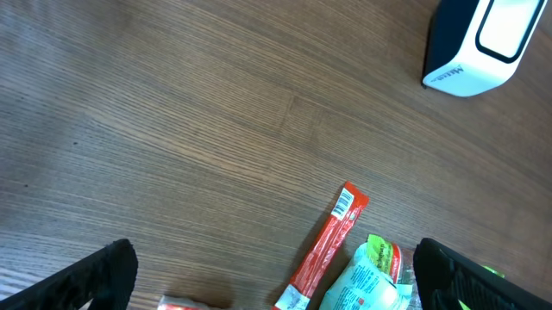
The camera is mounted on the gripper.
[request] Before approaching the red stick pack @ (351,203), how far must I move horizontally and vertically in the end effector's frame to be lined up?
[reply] Go 8.3 cm right and 11.0 cm down.
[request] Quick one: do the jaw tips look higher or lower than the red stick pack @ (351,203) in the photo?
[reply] The jaw tips are lower in the photo.
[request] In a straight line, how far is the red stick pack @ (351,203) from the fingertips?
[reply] I'd put it at 22.8 cm.
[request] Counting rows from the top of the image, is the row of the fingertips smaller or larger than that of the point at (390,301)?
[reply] The row number is smaller for the fingertips.
